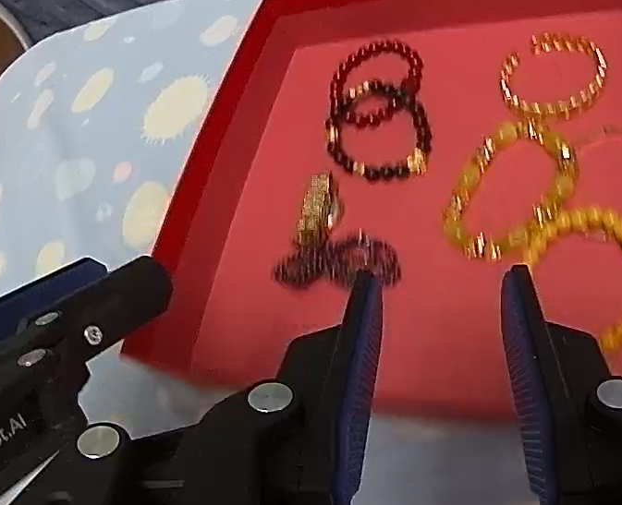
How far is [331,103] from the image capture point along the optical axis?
334 millimetres

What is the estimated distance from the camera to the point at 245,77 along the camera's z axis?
0.337 meters

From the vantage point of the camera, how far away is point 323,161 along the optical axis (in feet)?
1.060

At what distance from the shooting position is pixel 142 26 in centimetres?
52.2

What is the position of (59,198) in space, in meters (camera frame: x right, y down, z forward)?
(-0.207, -0.035, 0.436)

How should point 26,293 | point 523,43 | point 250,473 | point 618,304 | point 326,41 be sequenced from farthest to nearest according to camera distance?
point 326,41, point 523,43, point 618,304, point 26,293, point 250,473

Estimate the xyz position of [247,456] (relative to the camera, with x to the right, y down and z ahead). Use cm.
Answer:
(-1.0, 2.8, 7.5)

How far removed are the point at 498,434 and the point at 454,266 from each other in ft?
0.266

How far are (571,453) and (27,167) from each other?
526 millimetres

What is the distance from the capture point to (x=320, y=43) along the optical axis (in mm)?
371

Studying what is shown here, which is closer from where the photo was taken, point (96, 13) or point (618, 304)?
point (618, 304)

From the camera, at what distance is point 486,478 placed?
20.9cm

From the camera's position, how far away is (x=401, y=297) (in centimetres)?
26.3

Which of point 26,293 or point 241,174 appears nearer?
point 26,293

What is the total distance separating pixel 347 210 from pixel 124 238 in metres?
0.163

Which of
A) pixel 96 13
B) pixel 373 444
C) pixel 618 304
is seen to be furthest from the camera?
pixel 96 13

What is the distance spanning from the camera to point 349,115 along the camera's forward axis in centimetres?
32.4

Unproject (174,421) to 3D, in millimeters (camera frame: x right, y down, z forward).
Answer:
(-74, 90, 289)

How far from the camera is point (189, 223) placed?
0.302m

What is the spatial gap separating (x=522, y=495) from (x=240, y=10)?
41.2 cm

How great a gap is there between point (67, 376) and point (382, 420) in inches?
5.86

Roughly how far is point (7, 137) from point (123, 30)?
0.556 ft

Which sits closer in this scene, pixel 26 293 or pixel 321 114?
pixel 26 293
